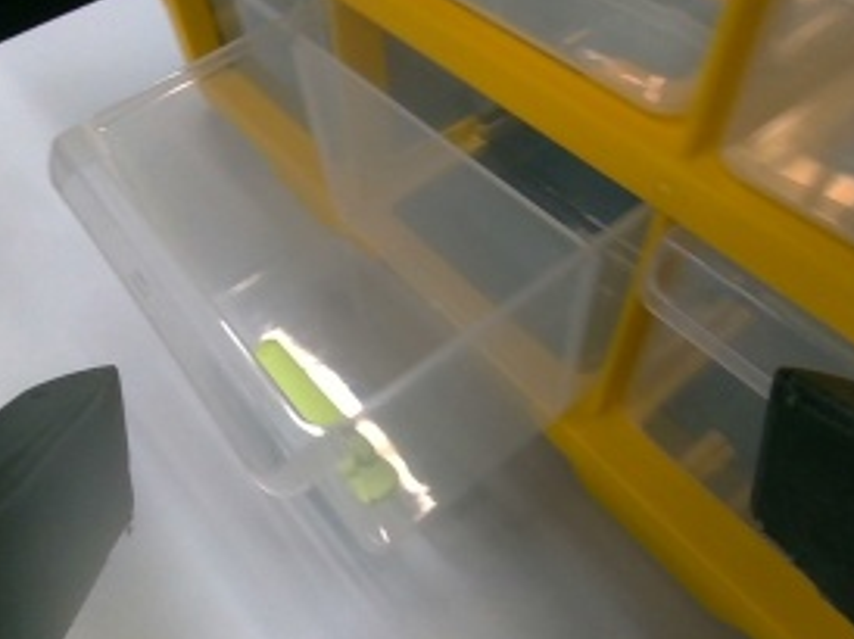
What is the longest dimension of the drawer at (381, 313)?
148 mm

What's the depth to the drawer at (381, 313)?
259 mm

